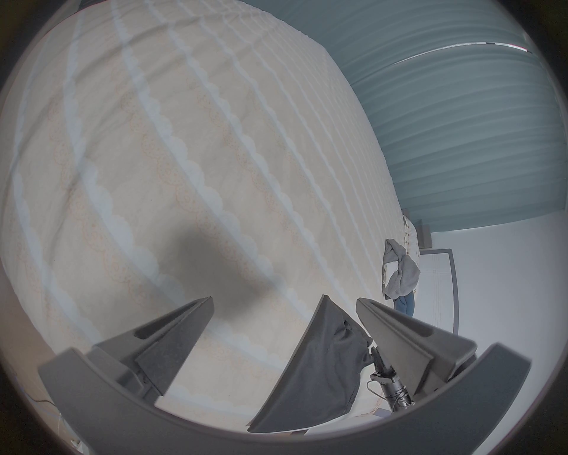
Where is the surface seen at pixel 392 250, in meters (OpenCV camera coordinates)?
(0.436, 0.092, 0.532)

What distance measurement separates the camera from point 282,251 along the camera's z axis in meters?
0.183

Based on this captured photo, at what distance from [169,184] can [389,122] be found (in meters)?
1.540

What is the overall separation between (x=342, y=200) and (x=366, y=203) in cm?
16.6

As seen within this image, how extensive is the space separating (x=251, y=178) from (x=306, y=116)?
20.8 cm

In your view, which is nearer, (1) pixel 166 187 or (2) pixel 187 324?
(2) pixel 187 324

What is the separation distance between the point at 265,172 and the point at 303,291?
164 mm

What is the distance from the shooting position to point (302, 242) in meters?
0.209

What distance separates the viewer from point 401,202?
1388 mm

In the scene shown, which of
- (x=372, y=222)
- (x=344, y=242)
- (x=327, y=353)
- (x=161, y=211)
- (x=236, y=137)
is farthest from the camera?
(x=372, y=222)

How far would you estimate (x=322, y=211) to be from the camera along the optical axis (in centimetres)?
25.1

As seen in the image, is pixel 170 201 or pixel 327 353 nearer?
pixel 170 201

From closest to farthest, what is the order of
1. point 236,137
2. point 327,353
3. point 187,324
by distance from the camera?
point 187,324
point 236,137
point 327,353

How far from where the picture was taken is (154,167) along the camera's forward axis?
0.324 feet

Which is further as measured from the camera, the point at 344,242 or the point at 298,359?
the point at 344,242

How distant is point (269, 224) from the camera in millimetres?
175

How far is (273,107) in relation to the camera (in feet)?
0.664

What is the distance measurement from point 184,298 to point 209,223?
0.219ft

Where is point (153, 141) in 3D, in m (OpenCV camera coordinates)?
(-0.112, -0.074, 0.097)

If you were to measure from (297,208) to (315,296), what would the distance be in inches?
5.26

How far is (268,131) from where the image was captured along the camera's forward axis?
0.623 feet

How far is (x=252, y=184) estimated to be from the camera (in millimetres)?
165

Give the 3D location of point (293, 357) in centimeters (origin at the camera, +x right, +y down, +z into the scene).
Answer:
(1.4, 17.7, 17.1)
